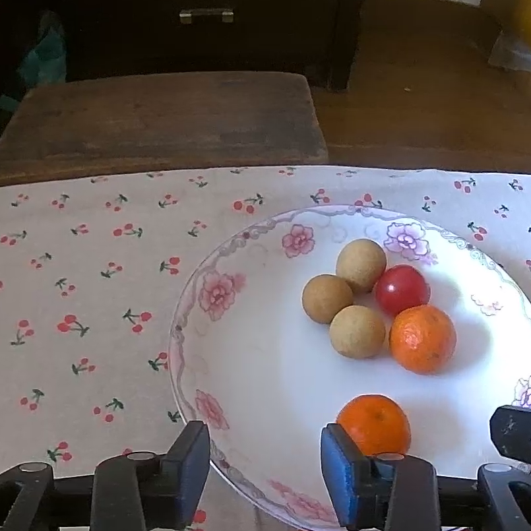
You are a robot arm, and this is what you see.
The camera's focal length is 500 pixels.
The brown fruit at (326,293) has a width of 2.5 cm.
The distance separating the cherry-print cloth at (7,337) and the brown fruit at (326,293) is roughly 17.4 cm.
